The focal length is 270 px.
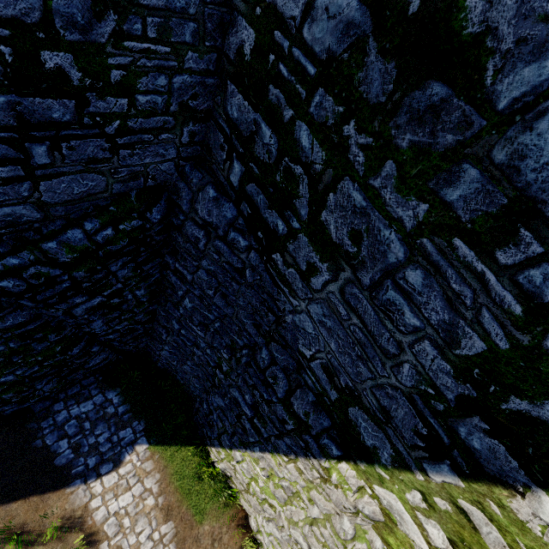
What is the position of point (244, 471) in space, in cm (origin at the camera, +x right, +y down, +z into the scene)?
(-83, 538, 750)

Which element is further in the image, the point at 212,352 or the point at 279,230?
the point at 212,352

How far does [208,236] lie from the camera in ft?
17.1

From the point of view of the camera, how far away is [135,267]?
588 centimetres

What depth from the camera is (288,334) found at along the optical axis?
490 centimetres

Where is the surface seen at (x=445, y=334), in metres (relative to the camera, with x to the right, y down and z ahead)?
(1.69, 0.59, 2.70)

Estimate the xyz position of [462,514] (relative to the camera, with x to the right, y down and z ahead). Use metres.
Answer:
(2.30, 2.92, 3.35)

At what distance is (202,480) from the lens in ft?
27.3

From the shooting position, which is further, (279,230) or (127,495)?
(127,495)

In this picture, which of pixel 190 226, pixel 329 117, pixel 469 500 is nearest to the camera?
pixel 329 117

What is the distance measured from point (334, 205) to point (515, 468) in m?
3.17

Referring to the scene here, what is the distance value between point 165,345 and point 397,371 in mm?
6670

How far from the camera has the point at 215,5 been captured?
10.5 feet

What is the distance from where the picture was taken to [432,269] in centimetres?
258

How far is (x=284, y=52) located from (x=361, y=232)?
212cm

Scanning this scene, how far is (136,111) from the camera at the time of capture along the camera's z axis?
3725 mm

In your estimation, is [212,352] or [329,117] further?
[212,352]

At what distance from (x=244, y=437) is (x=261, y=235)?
540cm

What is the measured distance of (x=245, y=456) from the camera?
23.9ft

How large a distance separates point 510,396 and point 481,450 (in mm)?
847

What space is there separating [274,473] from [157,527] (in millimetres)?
3936

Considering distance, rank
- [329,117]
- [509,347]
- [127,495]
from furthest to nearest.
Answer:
[127,495] > [329,117] > [509,347]

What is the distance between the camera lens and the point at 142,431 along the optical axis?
8.36 m
